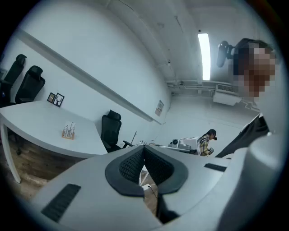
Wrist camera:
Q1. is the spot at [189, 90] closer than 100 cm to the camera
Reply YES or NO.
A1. NO

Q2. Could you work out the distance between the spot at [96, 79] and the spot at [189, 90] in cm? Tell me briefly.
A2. Just about 300 cm.

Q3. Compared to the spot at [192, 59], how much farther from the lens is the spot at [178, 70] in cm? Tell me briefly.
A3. 51 cm more distance.

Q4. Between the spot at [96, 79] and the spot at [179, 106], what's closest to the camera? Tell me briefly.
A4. Should be the spot at [96, 79].

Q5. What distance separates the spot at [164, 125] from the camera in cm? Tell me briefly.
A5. 269 cm or so.

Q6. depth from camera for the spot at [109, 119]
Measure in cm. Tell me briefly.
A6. The depth is 124 cm.

